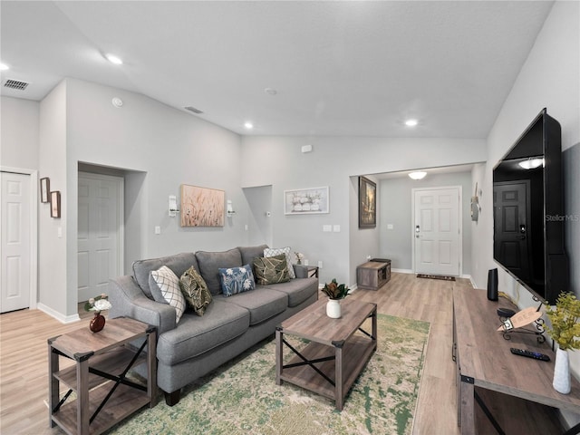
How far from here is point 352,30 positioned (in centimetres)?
177

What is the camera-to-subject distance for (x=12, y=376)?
2.18 m

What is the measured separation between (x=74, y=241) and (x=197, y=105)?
2.52 metres

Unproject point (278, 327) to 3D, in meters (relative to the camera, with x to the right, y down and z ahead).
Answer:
(-0.08, 0.82, 2.00)

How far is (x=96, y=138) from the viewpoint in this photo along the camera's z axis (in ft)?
11.9

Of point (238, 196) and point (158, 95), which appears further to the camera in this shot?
point (238, 196)

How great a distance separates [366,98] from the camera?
280 cm

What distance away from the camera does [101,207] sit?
14.0 feet

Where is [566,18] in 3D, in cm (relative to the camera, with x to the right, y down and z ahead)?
(134, -96, 131)

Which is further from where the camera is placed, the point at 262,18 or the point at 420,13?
the point at 262,18

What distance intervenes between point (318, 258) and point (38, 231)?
4292mm

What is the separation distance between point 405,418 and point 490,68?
249cm

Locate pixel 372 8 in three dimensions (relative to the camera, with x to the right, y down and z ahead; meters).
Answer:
(0.48, -1.21, 1.56)

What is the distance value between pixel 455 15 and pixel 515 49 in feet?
2.01

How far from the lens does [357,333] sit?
2.85 meters

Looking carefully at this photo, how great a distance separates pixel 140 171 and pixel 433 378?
441cm

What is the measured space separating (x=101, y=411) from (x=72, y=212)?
268 cm

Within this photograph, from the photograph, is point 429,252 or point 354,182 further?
point 429,252

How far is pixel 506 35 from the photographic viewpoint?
164cm

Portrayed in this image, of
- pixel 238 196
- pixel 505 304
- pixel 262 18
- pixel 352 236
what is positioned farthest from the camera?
pixel 238 196

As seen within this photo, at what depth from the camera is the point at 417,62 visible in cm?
200

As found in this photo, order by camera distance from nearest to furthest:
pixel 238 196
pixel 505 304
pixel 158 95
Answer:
1. pixel 505 304
2. pixel 158 95
3. pixel 238 196

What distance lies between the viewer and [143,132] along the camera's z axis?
4.11 metres
